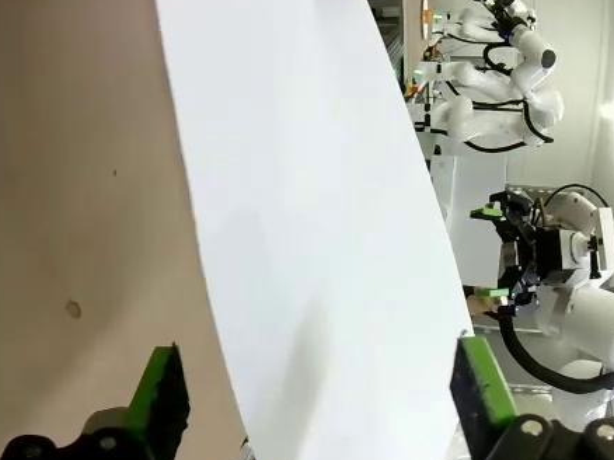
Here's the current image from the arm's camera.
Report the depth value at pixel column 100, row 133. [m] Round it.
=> 0.32
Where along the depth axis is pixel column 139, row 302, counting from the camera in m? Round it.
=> 0.38
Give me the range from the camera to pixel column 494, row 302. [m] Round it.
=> 0.55
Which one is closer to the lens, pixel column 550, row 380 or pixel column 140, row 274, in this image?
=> pixel column 140, row 274
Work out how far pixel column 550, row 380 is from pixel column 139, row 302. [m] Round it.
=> 0.55
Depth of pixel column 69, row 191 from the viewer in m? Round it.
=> 0.30
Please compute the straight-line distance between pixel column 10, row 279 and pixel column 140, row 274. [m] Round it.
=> 0.13
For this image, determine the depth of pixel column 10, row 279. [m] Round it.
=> 0.26
